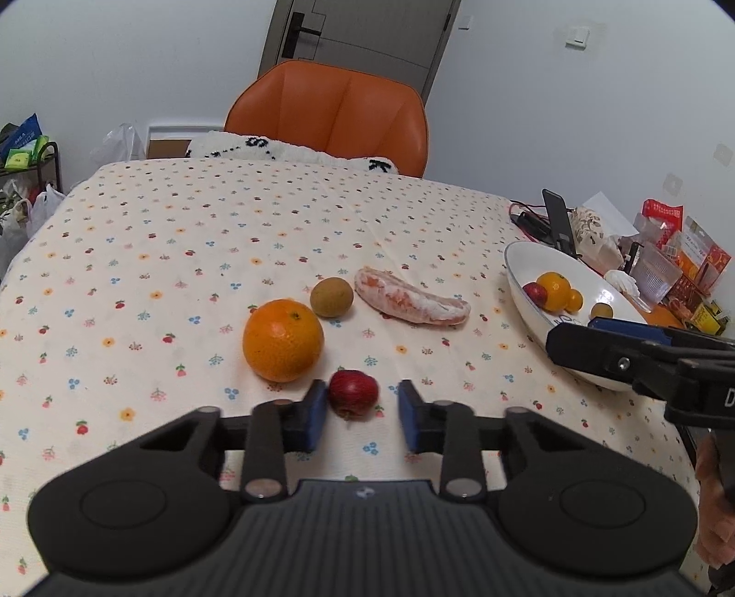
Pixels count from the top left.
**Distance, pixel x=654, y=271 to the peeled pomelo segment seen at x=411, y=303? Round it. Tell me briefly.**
Around 50 centimeters.

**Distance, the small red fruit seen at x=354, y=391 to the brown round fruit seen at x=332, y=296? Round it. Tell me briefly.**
Around 7 centimeters.

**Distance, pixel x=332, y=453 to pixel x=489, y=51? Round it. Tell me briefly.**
Around 169 centimeters.

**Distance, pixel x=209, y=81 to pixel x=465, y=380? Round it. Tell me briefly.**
Around 166 centimeters.

